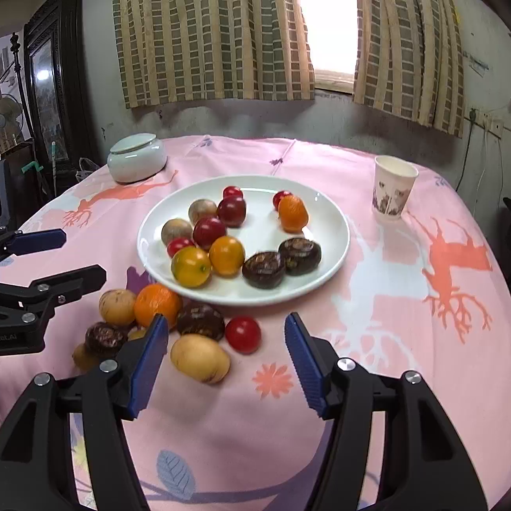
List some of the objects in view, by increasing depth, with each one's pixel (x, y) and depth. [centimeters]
1. brown round fruit: [102, 339], 18.5 cm
2. red cherry tomato: [243, 334], 18.9 cm
3. brown round fruit: [201, 319], 18.9 cm
4. brown round fruit: [116, 306], 20.7 cm
5. yellow tomato: [191, 266], 22.0 cm
6. brown round fruit: [266, 270], 22.6 cm
7. yellow tomato: [227, 254], 23.5 cm
8. brown round fruit: [300, 256], 23.6 cm
9. paper cup: [395, 178], 26.0 cm
10. red cherry tomato: [175, 245], 26.1 cm
11. brown round fruit: [173, 228], 28.2 cm
12. brown round fruit: [200, 208], 31.2 cm
13. white plate: [261, 230], 31.2 cm
14. red cherry tomato: [232, 190], 34.9 cm
15. white ceramic jar: [135, 158], 44.9 cm

